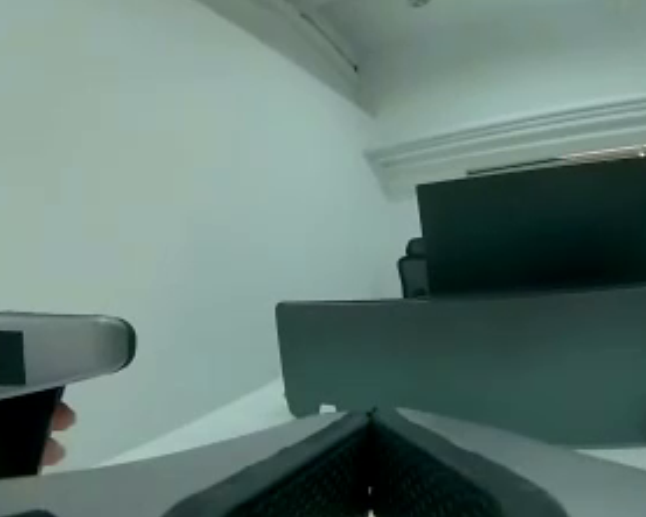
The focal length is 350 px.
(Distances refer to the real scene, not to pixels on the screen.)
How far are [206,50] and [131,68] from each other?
519mm

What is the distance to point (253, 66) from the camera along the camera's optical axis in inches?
81.05

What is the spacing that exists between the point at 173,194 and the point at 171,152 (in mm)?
198

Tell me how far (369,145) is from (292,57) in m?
1.174

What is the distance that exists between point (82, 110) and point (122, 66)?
29.5 centimetres

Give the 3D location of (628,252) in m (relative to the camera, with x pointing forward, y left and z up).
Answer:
(0.488, -0.538, 0.003)

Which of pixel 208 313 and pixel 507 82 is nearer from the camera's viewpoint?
pixel 208 313

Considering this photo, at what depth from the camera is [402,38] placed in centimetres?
330.3

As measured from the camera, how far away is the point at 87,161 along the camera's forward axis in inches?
47.83

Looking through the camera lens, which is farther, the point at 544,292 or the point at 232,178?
the point at 232,178

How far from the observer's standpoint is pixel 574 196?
52.4 cm

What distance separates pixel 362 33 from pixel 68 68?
3059mm

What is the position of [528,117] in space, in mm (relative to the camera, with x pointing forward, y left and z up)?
(2506, -1704, 1189)

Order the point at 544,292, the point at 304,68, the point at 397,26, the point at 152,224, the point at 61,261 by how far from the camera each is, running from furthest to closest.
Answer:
1. the point at 397,26
2. the point at 304,68
3. the point at 152,224
4. the point at 61,261
5. the point at 544,292

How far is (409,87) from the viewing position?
332.9 centimetres

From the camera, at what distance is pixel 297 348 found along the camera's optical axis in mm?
679

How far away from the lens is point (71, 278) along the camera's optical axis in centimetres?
113.9

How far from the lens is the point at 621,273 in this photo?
0.497 m

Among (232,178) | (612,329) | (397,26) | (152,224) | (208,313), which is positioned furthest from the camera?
(397,26)

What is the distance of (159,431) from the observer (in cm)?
133.8

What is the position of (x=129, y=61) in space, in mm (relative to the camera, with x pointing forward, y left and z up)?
(1359, 880, 847)

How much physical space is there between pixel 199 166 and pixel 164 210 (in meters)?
0.312

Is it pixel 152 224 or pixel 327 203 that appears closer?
pixel 152 224
